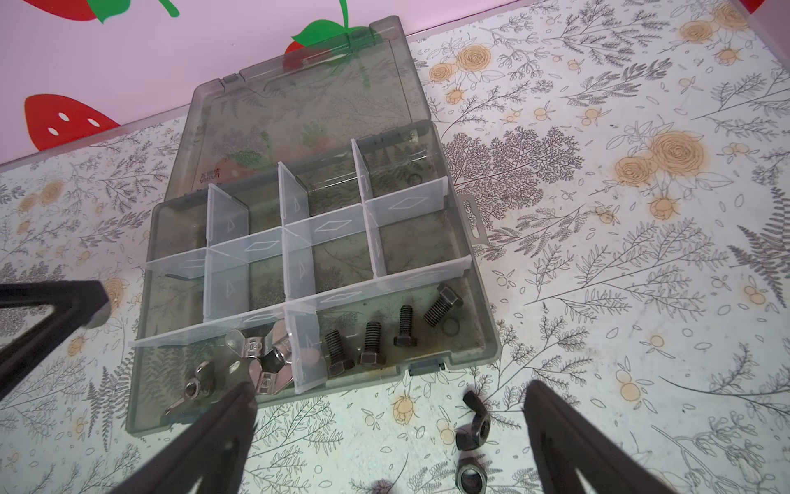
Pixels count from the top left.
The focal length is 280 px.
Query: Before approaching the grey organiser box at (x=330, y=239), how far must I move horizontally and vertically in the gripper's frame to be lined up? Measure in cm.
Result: The gripper should go 5.8 centimetres to the left and 4.0 centimetres down.
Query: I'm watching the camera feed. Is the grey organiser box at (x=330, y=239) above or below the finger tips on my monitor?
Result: The grey organiser box at (x=330, y=239) appears above the finger tips in the photo.
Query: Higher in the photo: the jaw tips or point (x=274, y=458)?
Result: The jaw tips are higher in the photo.
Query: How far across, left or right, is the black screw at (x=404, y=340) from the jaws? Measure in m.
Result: Something like 0.014 metres to the right.
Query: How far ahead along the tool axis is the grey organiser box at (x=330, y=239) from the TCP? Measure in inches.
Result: Still 7.7 inches.
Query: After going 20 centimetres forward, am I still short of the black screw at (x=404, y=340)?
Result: No
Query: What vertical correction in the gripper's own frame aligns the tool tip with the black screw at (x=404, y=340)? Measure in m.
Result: The up/down move of the end effector in its own frame that lines it up with the black screw at (x=404, y=340) is 0.083 metres down.
